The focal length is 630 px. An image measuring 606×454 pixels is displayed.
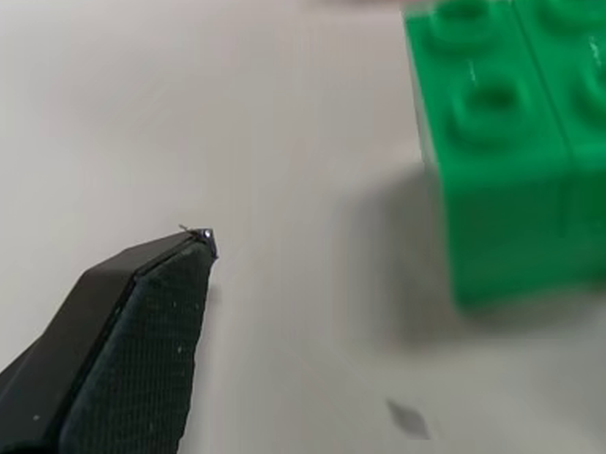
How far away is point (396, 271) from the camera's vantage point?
10.4cm

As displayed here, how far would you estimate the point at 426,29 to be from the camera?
88mm

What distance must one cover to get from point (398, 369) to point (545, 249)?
0.029 meters

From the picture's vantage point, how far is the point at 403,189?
0.111 metres

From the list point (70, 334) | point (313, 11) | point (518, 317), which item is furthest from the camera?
point (313, 11)

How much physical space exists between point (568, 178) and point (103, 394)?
2.29 inches

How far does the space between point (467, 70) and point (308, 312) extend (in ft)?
0.151

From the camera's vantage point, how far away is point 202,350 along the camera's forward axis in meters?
0.103

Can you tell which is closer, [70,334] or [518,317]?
[70,334]

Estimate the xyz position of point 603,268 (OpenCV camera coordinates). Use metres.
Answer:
(0.047, 0.007, 0.093)

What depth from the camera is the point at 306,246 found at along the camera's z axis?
10.9 centimetres

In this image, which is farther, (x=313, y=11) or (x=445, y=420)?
(x=313, y=11)

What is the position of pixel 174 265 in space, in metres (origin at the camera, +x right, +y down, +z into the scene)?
(-0.017, 0.005, 0.085)

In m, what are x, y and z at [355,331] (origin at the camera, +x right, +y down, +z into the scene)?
(0.009, 0.017, 0.100)

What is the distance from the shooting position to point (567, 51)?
8.1 cm

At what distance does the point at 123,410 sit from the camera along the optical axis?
7.0 cm

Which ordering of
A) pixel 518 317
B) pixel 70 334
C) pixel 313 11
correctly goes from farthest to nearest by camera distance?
pixel 313 11
pixel 518 317
pixel 70 334

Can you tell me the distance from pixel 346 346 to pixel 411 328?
0.011 meters

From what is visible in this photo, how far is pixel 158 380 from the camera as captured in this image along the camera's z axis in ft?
0.265

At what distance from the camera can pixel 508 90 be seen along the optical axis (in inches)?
3.10
